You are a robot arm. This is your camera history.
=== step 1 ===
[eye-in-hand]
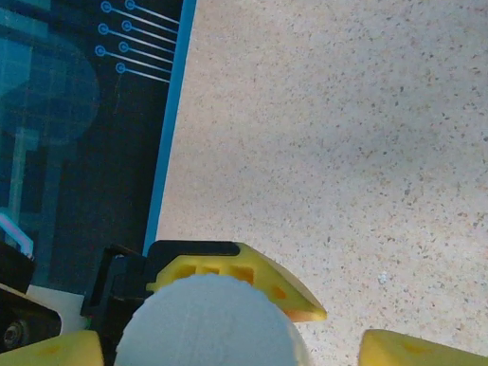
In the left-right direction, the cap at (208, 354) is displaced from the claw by 0.5cm left.
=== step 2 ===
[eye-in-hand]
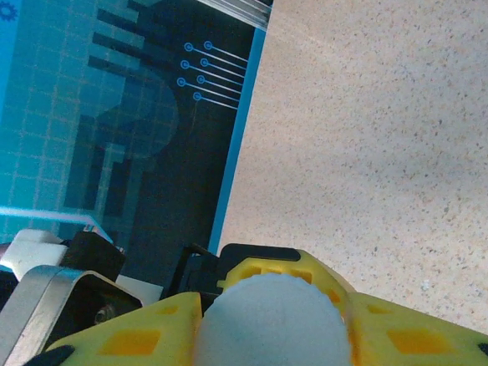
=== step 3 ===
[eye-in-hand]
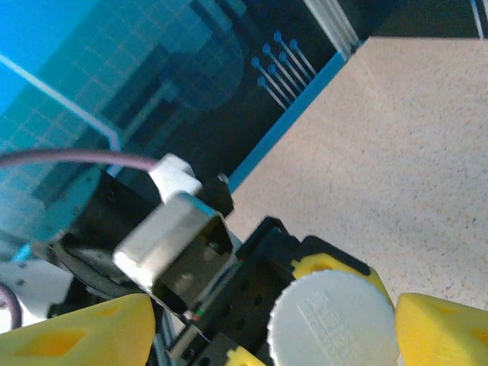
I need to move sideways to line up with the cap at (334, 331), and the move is 1.9cm right.
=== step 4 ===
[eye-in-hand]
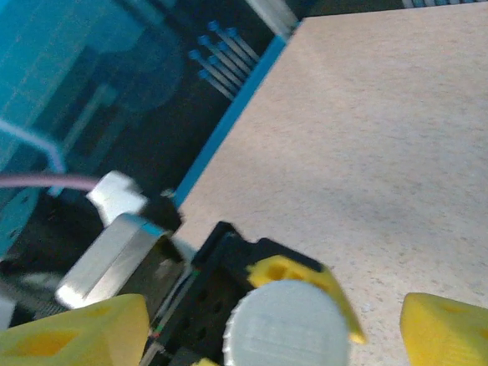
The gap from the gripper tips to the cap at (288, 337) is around 2.0cm.
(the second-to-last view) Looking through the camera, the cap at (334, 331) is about 10.2cm away.
